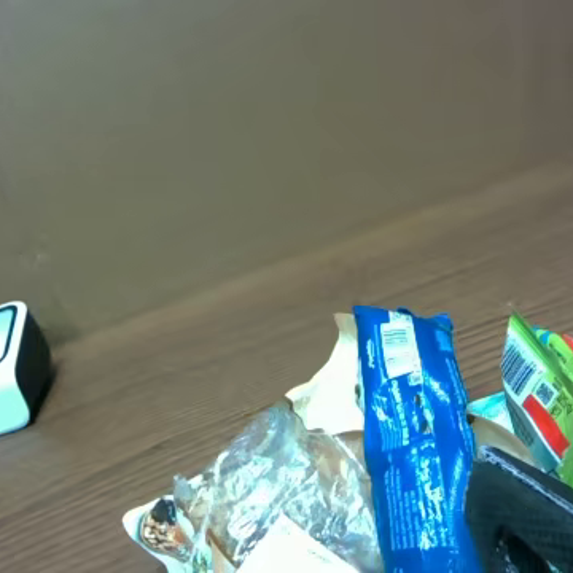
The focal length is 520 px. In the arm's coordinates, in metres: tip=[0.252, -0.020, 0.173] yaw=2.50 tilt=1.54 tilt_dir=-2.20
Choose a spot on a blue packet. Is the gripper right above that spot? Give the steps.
Blue packet: at (419, 430)
Spot straight below the gripper: below the image
Gap right in the image: about 0.057 m
Gap up in the image: about 0.120 m
Image right, in the arm's axes = (cos(yaw), sin(yaw)) = (cos(2.50), sin(2.50)) = (-0.801, 0.598)
Image up, in the arm's axes = (-sin(yaw), cos(yaw)) = (-0.598, -0.801)
Move = gap right * image right + gap up * image up = 0.057 * (-0.801, 0.598) + 0.120 * (-0.598, -0.801) = (-0.117, -0.062) m
New position = tip + move = (0.252, -0.020) + (-0.117, -0.062) = (0.135, -0.082) m
Length of the move = sqrt((-0.117)^2 + (-0.062)^2) = 0.132 m
Lined up (within 0.02 m)? 0.132 >= 0.02, so no
